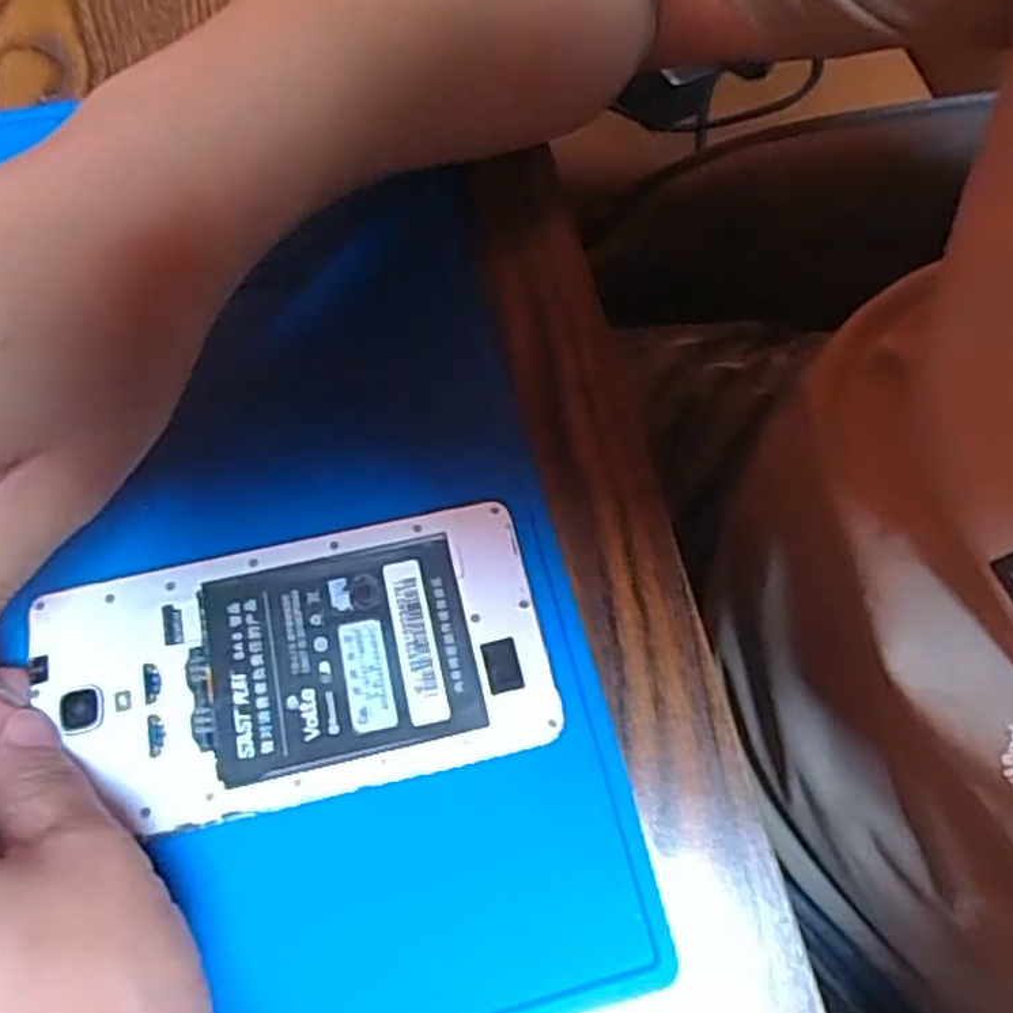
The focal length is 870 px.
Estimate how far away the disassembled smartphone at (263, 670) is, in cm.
24.5
